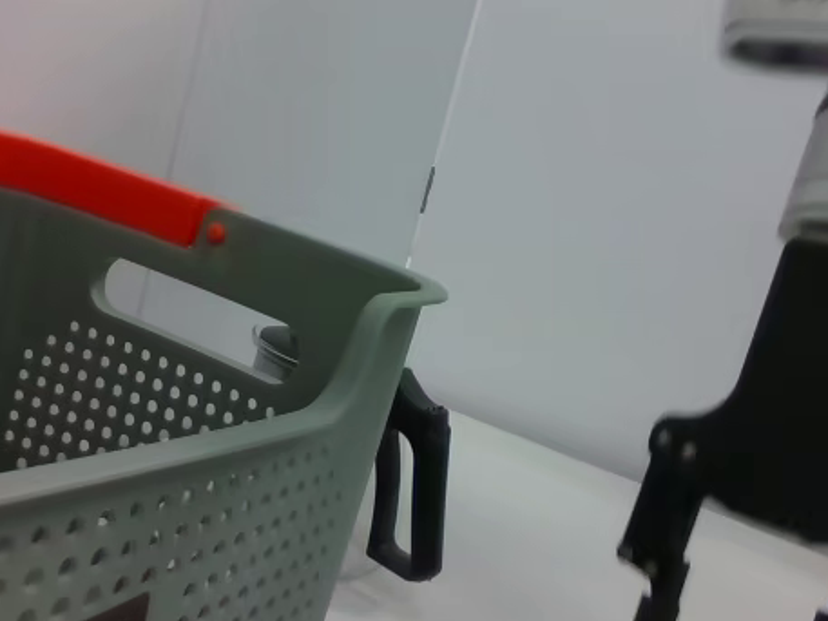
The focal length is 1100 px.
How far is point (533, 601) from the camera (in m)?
0.64
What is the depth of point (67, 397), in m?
0.50
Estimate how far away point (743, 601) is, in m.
0.72
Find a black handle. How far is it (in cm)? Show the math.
Location: (419, 420)
Edges: (403, 578), (416, 379)
Apparent span = √((416 − 403)² + (578 − 379)²) = 199 px
Actual span ≈ 10.4 cm
Distance = focal length × actual span ÷ apparent span = 1100 × 10.4 ÷ 199 = 57.5 cm
